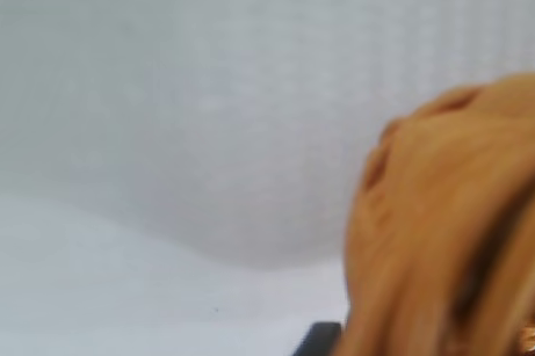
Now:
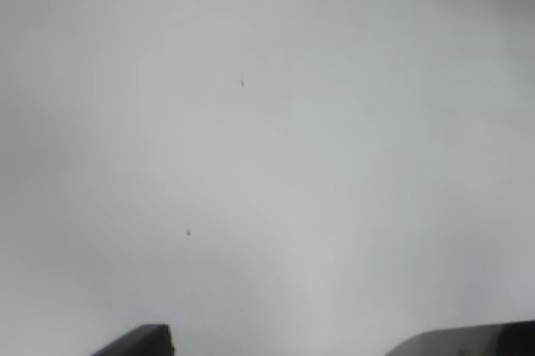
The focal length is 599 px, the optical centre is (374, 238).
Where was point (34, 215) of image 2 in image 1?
out of view
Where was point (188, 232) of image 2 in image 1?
out of view
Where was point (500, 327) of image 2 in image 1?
out of view
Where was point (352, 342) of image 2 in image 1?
out of view
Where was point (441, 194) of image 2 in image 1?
out of view
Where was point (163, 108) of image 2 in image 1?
out of view
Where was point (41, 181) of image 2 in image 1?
out of view
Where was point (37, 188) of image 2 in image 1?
out of view
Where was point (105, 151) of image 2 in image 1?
out of view
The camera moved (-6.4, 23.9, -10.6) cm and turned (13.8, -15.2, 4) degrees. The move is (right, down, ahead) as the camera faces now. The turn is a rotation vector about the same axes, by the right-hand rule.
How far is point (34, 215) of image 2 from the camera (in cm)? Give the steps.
In image 1: out of view, so can't triangulate
Depth by eye ≈ 31.3 cm
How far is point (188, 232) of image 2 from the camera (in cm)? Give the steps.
In image 1: out of view, so can't triangulate
Depth by eye ≈ 32.4 cm
